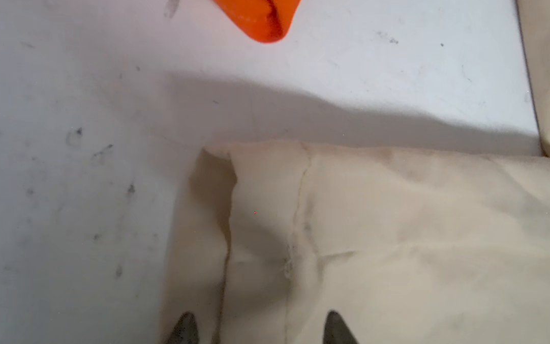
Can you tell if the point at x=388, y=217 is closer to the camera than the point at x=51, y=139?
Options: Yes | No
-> No
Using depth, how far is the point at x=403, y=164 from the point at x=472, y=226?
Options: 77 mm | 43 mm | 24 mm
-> 43 mm
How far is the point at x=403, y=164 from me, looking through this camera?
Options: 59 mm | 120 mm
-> 120 mm
